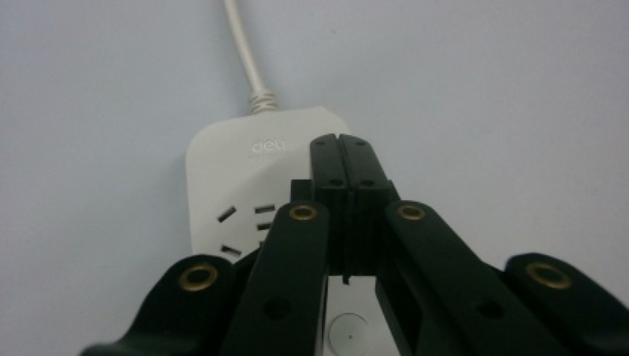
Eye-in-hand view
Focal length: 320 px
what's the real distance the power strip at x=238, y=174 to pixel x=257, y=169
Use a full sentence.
The power strip at x=238, y=174 and pixel x=257, y=169 sit about 0.008 m from each other.
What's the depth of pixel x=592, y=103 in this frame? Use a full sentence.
The distance between the lens and pixel x=592, y=103 is 0.177 m.
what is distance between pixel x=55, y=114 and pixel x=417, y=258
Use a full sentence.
A string stretched from pixel x=55, y=114 to pixel x=417, y=258 would measure 0.194 m.
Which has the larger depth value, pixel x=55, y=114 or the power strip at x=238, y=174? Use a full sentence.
Comparing the power strip at x=238, y=174 and pixel x=55, y=114, the more distant object is pixel x=55, y=114.
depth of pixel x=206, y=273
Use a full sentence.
From the viewpoint of this photo, pixel x=206, y=273 is 0.063 m away.
